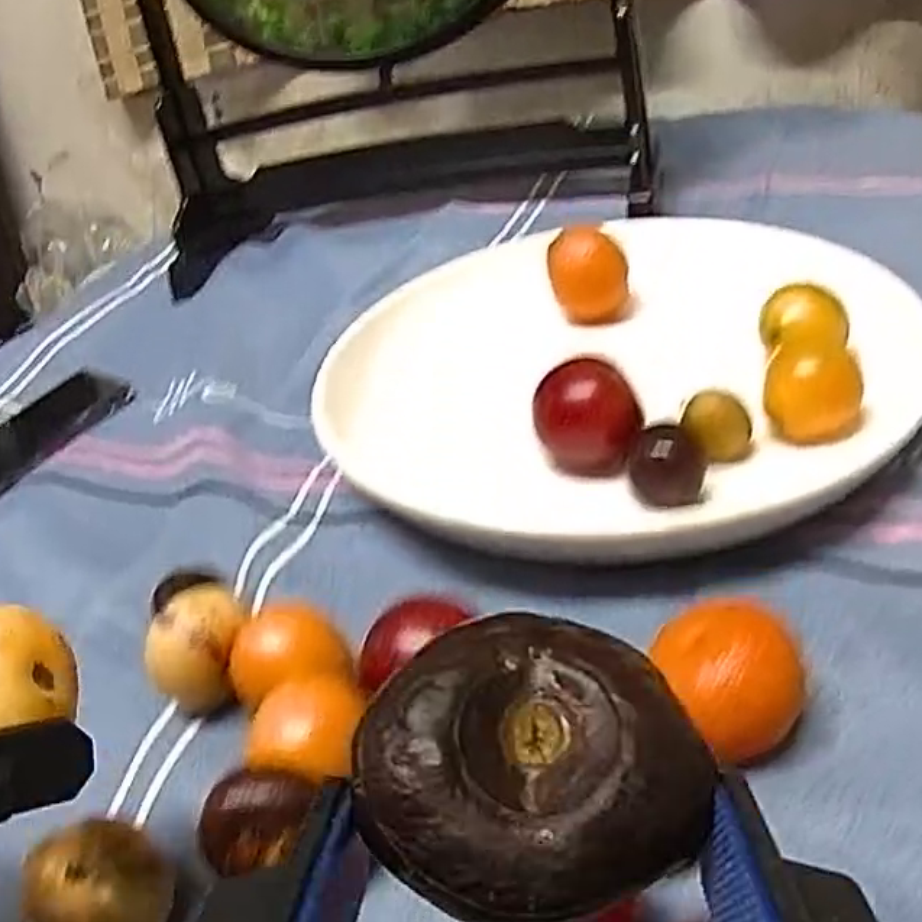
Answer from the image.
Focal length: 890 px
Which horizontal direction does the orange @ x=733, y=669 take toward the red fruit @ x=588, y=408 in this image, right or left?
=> left
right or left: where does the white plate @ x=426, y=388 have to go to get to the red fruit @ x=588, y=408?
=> right
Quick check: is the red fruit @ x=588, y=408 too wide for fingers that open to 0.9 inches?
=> Yes
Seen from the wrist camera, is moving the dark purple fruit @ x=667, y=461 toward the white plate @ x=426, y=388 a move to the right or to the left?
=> left
